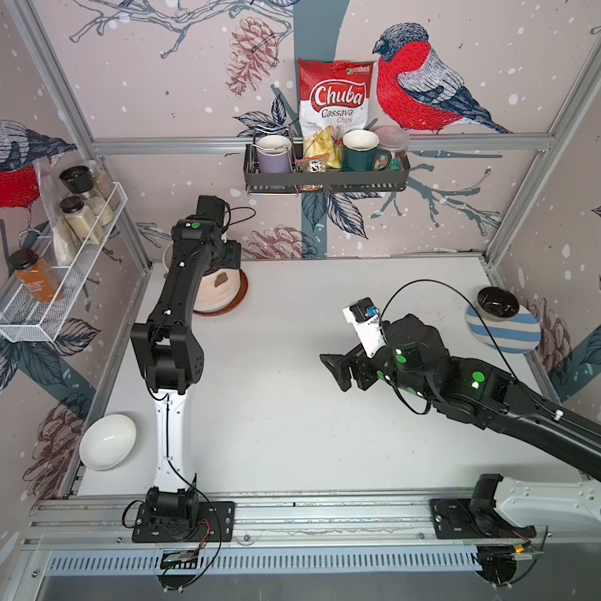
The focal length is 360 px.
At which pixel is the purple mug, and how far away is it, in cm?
(274, 152), 81.0 cm
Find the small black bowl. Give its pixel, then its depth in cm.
(495, 303), 107.8 cm
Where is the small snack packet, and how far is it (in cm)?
(311, 165), 86.0 cm
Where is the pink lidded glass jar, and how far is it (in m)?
(393, 139), 0.862 m
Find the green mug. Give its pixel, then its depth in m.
(360, 148), 0.807 m
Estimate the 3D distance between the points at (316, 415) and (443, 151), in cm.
79.1
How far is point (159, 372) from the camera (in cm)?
61.0
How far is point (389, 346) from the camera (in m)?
0.51
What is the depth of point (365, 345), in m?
0.60
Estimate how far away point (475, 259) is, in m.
1.25
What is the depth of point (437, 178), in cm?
108.0
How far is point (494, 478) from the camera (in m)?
0.67
